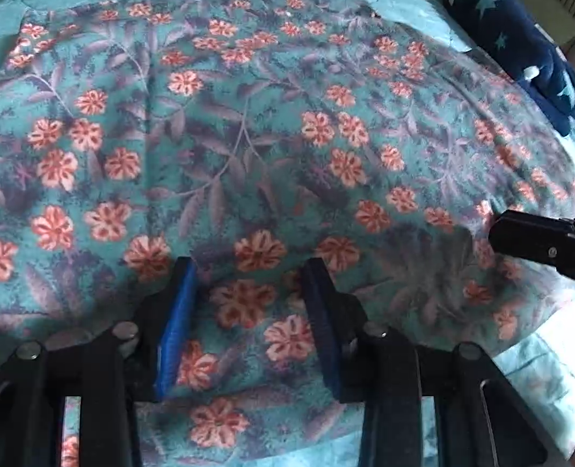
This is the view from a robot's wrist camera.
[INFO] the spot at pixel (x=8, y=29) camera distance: 16.4 centimetres
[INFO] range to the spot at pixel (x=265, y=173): 14.7 centimetres
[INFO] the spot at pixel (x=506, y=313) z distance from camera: 13.9 centimetres
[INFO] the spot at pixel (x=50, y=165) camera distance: 11.3 centimetres
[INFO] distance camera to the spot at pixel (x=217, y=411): 10.0 centimetres
